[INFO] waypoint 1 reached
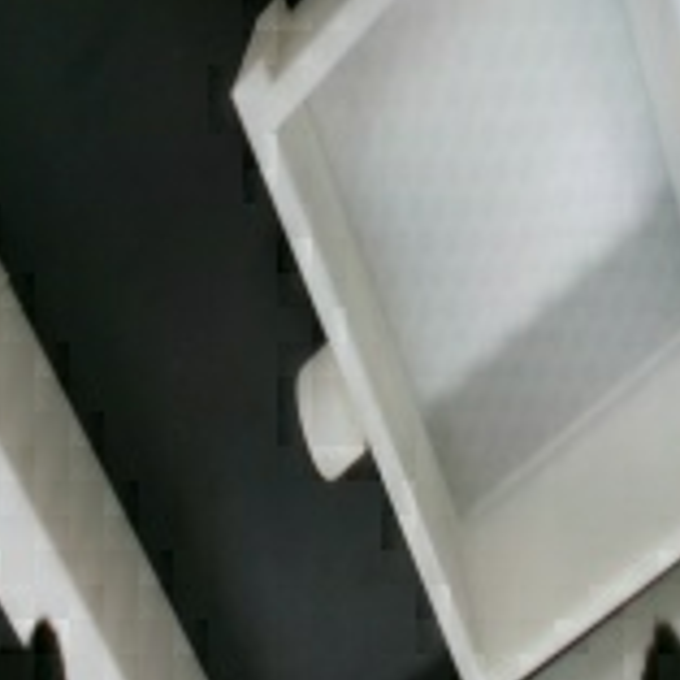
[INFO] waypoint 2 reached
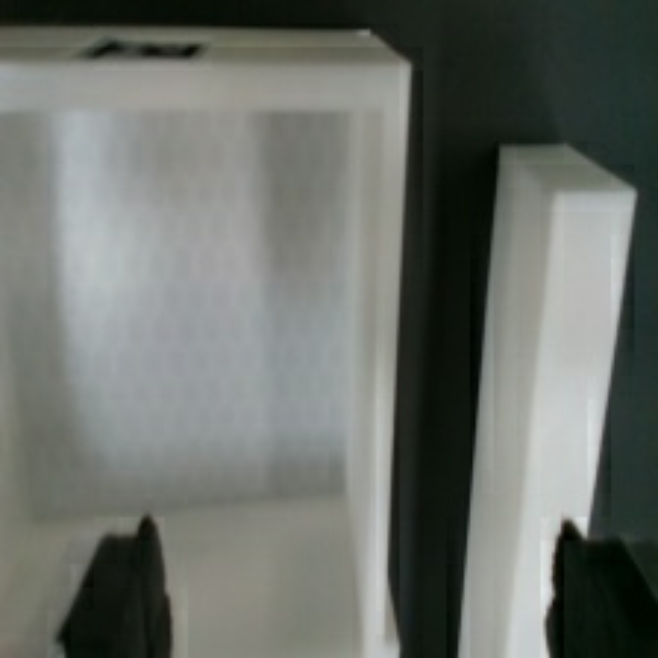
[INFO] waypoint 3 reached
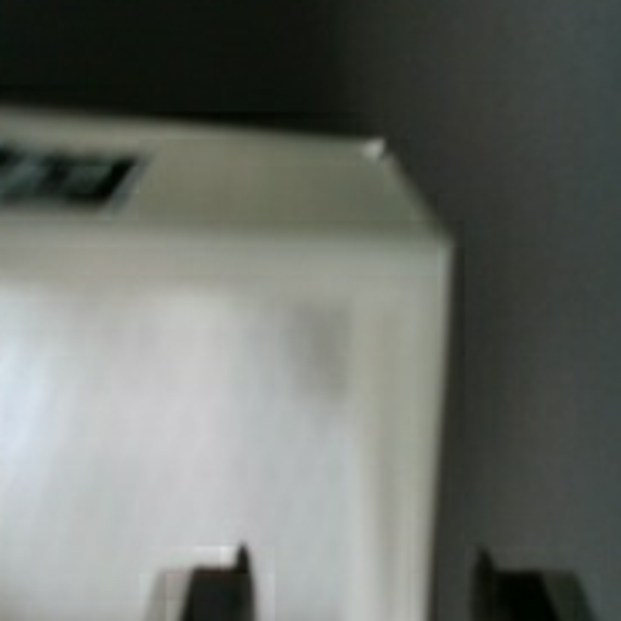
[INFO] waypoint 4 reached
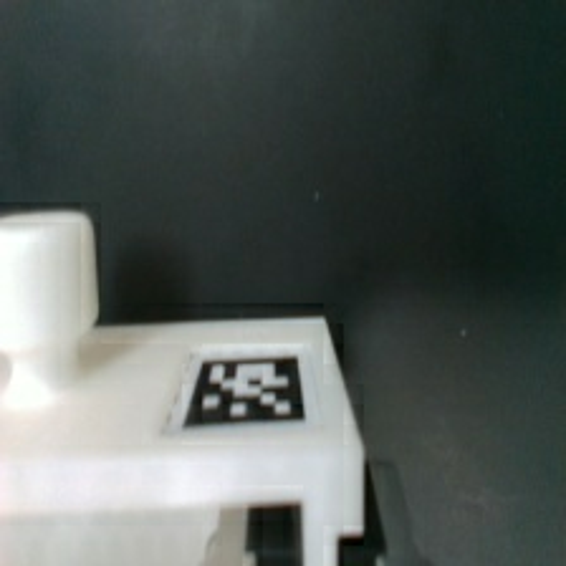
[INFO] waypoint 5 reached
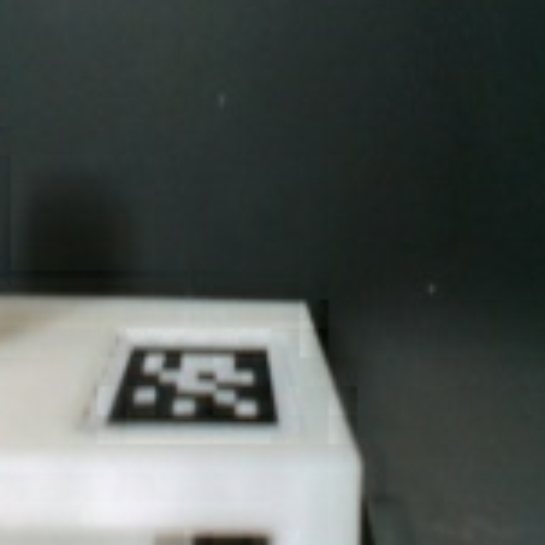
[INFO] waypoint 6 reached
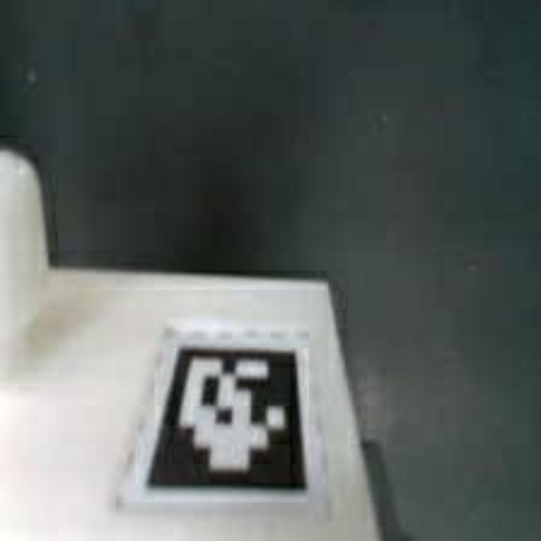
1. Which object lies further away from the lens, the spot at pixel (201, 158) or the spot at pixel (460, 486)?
the spot at pixel (460, 486)
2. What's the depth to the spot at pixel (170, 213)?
12.9 centimeters
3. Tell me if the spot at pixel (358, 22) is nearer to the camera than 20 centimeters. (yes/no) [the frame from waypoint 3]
yes
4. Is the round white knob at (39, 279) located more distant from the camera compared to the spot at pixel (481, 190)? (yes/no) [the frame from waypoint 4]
no
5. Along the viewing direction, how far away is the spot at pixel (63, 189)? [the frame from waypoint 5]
10.4 centimeters
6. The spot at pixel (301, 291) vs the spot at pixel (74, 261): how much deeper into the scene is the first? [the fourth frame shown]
3.3 centimeters
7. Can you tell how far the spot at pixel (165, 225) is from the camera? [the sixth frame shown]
13.0 centimeters
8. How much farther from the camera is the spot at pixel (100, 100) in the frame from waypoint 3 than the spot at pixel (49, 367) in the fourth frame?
3.6 centimeters
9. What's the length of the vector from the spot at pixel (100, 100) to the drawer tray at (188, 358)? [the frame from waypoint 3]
3.2 centimeters
